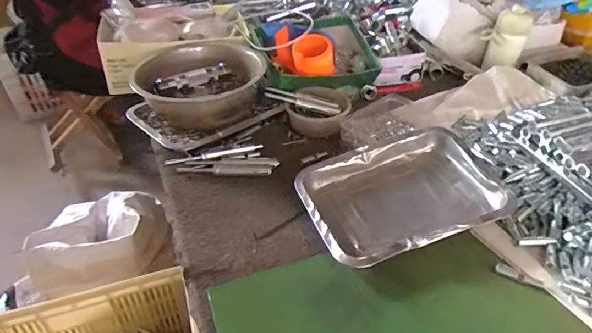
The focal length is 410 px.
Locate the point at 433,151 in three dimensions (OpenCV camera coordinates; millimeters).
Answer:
(210, -23, 625)

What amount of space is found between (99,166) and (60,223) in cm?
64.3

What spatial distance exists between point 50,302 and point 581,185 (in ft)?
3.006

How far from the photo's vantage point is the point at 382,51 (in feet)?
2.750

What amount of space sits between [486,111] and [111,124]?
4.117 feet

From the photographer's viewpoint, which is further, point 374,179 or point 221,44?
point 221,44

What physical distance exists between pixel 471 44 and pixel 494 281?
1.891 ft

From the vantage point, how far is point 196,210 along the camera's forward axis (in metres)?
0.573

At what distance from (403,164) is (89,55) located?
3.354ft

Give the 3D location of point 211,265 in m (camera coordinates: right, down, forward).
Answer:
(-0.103, 0.121, 0.498)

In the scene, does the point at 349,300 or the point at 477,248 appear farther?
the point at 477,248

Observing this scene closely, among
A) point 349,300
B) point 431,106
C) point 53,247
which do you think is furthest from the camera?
point 53,247

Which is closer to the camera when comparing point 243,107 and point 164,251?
point 243,107

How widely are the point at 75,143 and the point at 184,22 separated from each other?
0.950 meters

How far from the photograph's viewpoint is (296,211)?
57.8cm

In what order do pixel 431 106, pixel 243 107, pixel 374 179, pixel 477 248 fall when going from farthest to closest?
1. pixel 431 106
2. pixel 243 107
3. pixel 374 179
4. pixel 477 248

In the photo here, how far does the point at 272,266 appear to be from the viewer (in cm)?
50.1

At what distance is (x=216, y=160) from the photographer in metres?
0.647

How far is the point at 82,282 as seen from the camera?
89.3 cm

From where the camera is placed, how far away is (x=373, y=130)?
2.286 feet

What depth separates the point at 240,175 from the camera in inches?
24.84

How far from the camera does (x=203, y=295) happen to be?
18.19 inches

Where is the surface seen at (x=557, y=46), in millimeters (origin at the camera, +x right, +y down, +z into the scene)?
(570, -263, 896)
